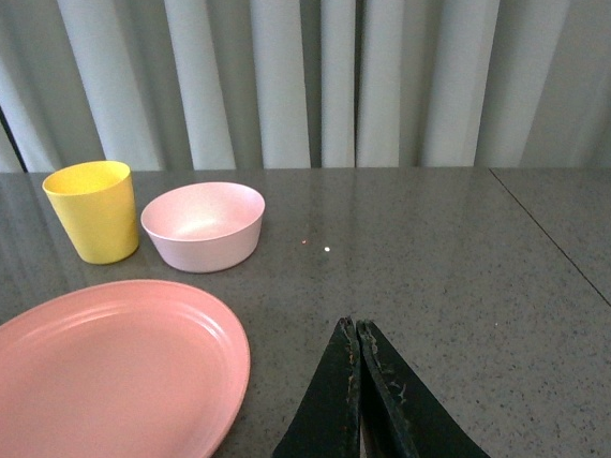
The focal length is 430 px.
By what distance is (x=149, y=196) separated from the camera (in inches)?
21.85

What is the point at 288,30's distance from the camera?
51.6 cm

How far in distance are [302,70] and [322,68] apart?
2.6 centimetres

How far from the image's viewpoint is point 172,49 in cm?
55.9

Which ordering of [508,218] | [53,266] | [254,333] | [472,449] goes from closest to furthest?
[472,449]
[254,333]
[53,266]
[508,218]

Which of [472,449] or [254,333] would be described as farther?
[254,333]

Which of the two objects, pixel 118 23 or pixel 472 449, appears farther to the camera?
pixel 118 23

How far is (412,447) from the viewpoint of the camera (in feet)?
0.201

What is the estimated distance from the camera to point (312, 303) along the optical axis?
369 millimetres

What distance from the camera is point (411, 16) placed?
0.523 metres

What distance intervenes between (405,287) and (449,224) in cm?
13.6

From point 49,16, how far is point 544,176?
0.684 metres

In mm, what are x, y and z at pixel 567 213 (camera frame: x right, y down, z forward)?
(312, -18, 505)

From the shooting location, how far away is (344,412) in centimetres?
6.9

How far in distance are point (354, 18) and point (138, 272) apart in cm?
38.5

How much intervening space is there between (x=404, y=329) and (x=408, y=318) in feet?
0.048

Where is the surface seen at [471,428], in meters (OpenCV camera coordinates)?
(0.103, 0.124, 0.263)

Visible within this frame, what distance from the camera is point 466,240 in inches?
17.91

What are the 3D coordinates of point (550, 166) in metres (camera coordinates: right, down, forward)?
(0.383, -0.097, 0.663)

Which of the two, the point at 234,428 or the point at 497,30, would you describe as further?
the point at 497,30

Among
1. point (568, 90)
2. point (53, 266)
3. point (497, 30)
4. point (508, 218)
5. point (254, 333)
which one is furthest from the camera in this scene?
point (568, 90)

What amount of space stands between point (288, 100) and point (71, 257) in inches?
12.78

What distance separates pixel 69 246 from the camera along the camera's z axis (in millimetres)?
453
